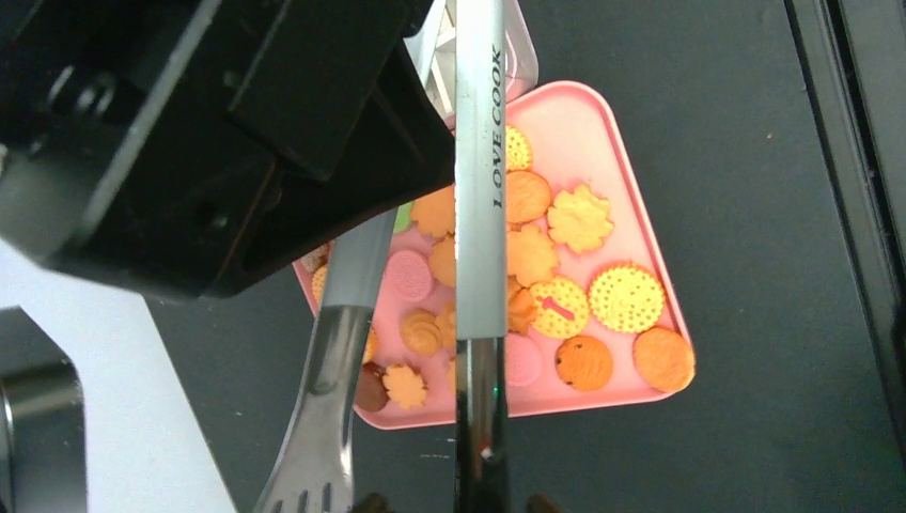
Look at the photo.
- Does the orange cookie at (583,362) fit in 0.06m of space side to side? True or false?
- true
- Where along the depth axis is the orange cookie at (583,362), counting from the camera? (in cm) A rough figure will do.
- 33cm
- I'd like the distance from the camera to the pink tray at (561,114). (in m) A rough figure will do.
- 0.30m
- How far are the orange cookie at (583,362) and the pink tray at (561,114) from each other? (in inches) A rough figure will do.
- 7in
